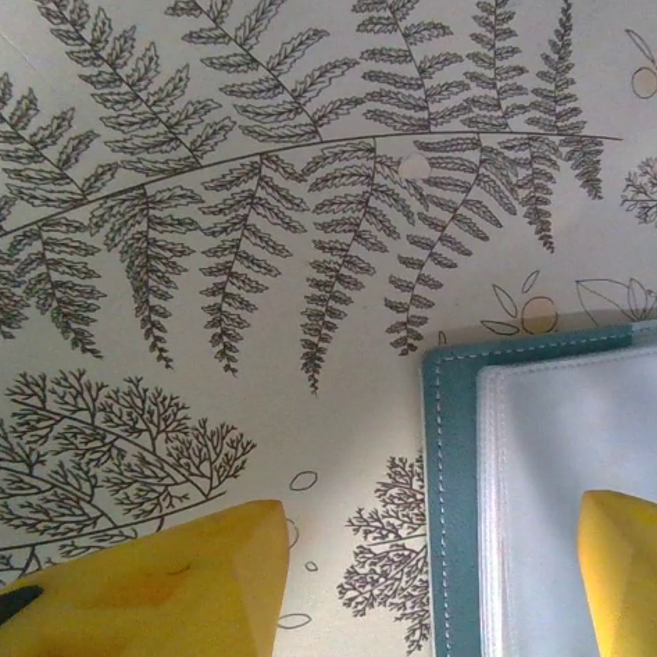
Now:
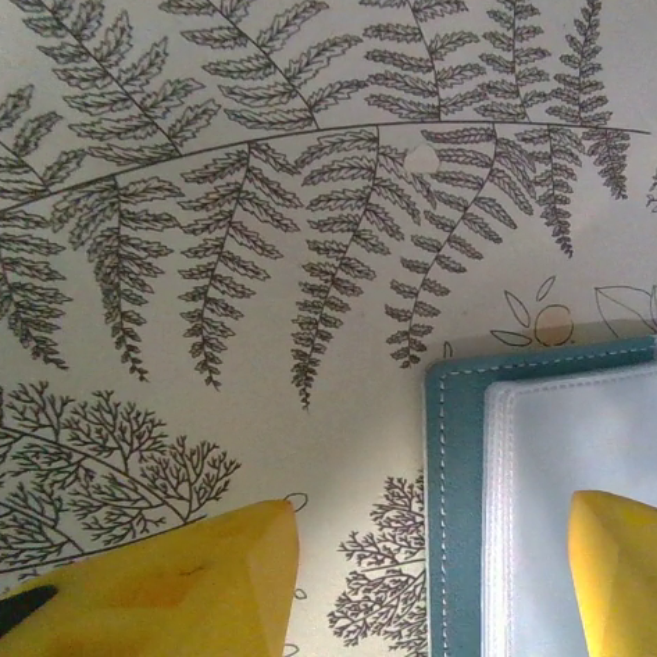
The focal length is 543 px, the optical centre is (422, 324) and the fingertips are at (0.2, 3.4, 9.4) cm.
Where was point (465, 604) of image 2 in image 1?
[464, 576]
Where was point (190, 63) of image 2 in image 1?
[209, 85]
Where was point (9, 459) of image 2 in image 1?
[50, 439]
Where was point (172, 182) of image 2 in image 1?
[194, 190]
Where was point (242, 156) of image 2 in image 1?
[255, 166]
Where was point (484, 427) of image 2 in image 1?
[476, 407]
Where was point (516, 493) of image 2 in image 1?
[508, 471]
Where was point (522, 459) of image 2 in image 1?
[513, 437]
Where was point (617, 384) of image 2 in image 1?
[598, 366]
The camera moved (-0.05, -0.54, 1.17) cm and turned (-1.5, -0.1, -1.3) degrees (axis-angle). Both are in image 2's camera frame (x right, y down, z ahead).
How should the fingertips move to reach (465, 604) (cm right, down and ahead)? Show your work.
Match in image 1: (464, 576)
Lens distortion: small
With the camera's turn undone = (464, 576) rotated by (1.5, 0.1, 1.3) degrees = (459, 560)
Shift in y = 560 - 604 = -44 px
Pixels from centre = 560 - 324 = 236 px
Depth = (focal length * move down - pixels from centre * move ahead) / shift = (543 * (-0.54) - 236 * 1.17) / (-44) = (-293.22 - 276.12) / (-44) = -569.34 / (-44) = 12.9 cm
Right of the camera = (x - centre x) * depth / focal length = (465 - 422) * 12.9 / 543 = 1.0 cm
Down from the camera = (y - centre y) * depth / focal length = (604 - 324) * 12.9 / 543 = 6.7 cm
From the fingertips = (right, down, depth) - fingertips = (1.0, 6.7, 12.9) - (0.2, 3.4, 9.4) = (0.8, 3.3, 3.5) cm
Between the fingers? no
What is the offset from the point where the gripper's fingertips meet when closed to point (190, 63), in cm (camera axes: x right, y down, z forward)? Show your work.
Match in image 1: (209, 85)
Lens distortion: small
With the camera's turn undone = (209, 85) rotated by (1.5, 0.1, 1.3) degrees = (213, 63)
Shift in x = 213 - 190 = 23 px
Pixels from centre = 213 - 422 = -209 px
Depth = (focal length * move right - pixels from centre * move ahead) / shift = (543 * (-0.05) - (-209) * 1.17) / 23 = (-27.15 - (-244.53)) / 23 = 217.38 / 23 = 9.5 cm
Right of the camera = (x - centre x) * depth / focal length = (190 - 422) * 9.5 / 543 = -4.1 cm
Down from the camera = (y - centre y) * depth / focal length = (63 - 324) * 9.5 / 543 = -4.6 cm
From the fingertips = (right, down, depth) - fingertips = (-4.1, -4.6, 9.5) - (0.2, 3.4, 9.4) = (-4.3, -8.0, 0.1) cm
Between the fingers? no
